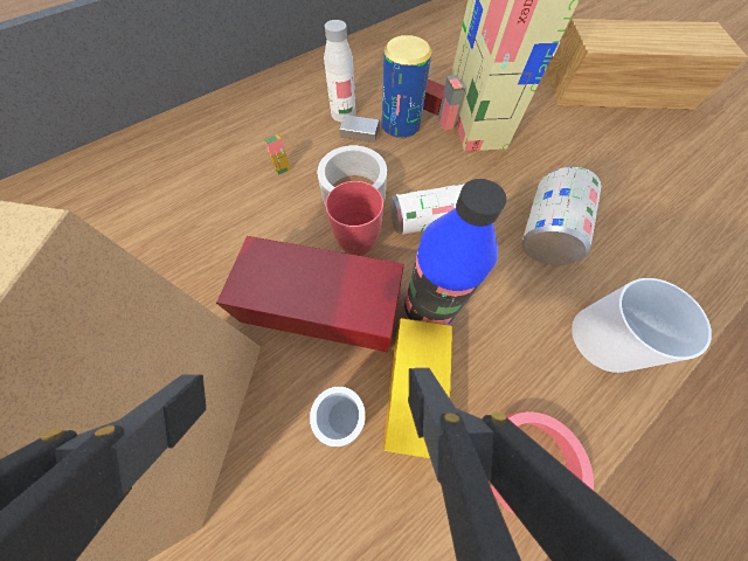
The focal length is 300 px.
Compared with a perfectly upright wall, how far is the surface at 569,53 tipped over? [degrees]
0
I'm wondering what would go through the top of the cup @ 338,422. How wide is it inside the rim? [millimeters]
37
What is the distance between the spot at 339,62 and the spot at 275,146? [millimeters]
157
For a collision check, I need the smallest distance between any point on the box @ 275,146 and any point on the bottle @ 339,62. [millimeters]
128
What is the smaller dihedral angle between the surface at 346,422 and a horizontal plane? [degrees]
0
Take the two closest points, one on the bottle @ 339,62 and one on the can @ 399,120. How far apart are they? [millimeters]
50
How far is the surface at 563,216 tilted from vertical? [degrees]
73
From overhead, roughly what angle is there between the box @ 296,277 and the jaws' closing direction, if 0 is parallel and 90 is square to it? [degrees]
13
